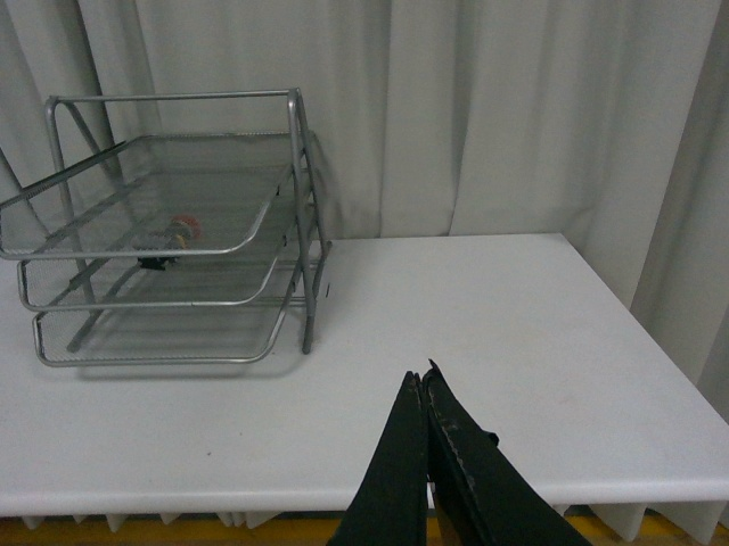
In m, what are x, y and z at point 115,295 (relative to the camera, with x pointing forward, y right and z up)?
(0.639, -0.353, -0.024)

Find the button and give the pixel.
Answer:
(171, 242)

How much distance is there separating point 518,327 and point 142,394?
0.437m

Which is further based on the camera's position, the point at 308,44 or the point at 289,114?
the point at 308,44

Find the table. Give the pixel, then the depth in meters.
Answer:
(501, 331), 0.551 meters

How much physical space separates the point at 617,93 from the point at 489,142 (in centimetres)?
18.5

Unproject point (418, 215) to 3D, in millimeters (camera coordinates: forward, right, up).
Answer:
(744, 88, 103)

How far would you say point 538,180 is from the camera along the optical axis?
703 millimetres

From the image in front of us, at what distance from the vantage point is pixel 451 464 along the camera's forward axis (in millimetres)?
71

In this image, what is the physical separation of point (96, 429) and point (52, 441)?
1.50 inches

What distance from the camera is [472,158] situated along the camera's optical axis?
68.1cm

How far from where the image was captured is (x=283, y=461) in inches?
15.86

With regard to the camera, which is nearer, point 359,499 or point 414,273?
point 359,499

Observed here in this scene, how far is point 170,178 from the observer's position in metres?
0.685

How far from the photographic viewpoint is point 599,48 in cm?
59.8

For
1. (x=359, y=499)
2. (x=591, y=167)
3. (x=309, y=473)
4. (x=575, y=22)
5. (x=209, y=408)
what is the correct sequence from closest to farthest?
(x=359, y=499) < (x=309, y=473) < (x=209, y=408) < (x=575, y=22) < (x=591, y=167)

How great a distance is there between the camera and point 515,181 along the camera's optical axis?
0.709 m

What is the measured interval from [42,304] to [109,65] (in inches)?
12.82

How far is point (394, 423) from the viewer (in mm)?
80
